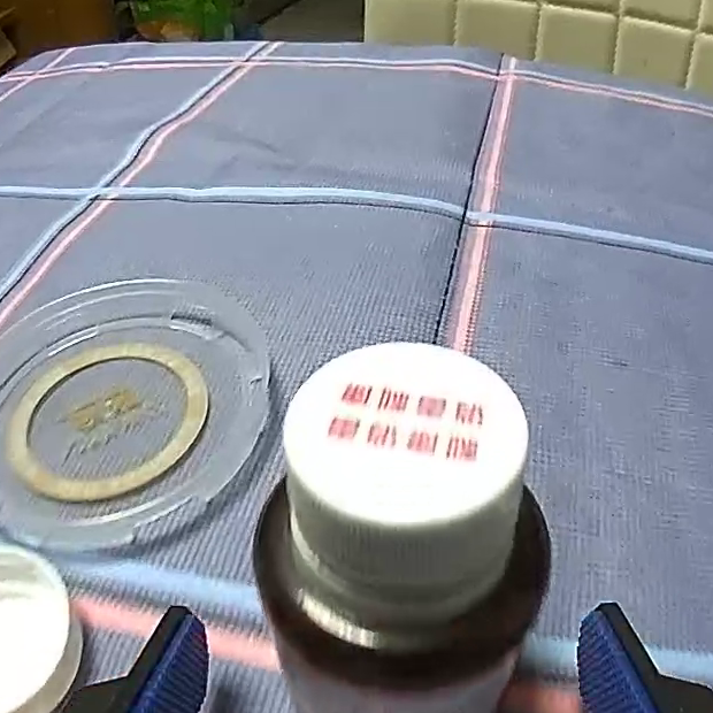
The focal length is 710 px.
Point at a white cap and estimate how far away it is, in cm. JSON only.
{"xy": [404, 442], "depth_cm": 8.2}
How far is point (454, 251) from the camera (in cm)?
22.8
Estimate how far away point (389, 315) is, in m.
0.206
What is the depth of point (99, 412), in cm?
17.8
